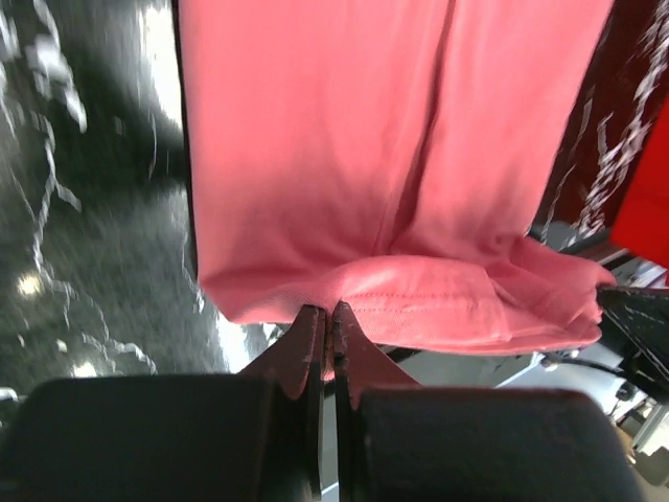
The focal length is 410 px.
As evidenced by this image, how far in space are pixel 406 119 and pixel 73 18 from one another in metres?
0.146

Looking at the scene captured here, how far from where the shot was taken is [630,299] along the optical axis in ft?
0.821

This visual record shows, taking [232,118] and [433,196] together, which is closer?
[232,118]

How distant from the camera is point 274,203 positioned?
197mm

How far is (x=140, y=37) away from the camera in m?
0.143

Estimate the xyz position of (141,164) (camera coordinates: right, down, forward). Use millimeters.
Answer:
(-78, -36, 163)

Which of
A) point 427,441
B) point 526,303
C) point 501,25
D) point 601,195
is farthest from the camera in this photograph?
point 601,195

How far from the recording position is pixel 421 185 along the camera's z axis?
0.235 meters

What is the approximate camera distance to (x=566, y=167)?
321mm

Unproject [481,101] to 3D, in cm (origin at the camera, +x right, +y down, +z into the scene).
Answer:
(8.3, -8.7, 23.2)

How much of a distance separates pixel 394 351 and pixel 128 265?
0.213 meters

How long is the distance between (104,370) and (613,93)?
1.265ft

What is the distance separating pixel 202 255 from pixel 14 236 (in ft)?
0.235

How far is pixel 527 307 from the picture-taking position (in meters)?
0.260

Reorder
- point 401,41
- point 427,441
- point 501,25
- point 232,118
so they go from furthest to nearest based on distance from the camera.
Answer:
point 501,25 → point 401,41 → point 232,118 → point 427,441

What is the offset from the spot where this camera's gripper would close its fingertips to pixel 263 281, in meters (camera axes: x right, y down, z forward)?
(-0.034, -0.006, 0.055)

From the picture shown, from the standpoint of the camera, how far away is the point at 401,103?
0.677 feet

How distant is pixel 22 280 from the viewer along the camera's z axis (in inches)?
6.34

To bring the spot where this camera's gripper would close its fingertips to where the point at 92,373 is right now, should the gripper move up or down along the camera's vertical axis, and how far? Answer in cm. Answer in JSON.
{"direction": "down", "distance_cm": 3.9}

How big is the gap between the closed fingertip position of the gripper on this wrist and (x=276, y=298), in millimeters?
28

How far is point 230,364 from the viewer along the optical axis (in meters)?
0.240

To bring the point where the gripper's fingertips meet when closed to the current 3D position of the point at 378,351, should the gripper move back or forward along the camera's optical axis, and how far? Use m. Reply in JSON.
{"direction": "back", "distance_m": 0.057}

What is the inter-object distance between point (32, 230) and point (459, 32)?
0.211 meters

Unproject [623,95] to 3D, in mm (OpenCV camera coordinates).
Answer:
(224, -124, 313)

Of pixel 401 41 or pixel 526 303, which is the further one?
pixel 526 303

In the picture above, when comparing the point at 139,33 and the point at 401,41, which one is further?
the point at 401,41

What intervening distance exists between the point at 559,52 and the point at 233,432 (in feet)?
0.956
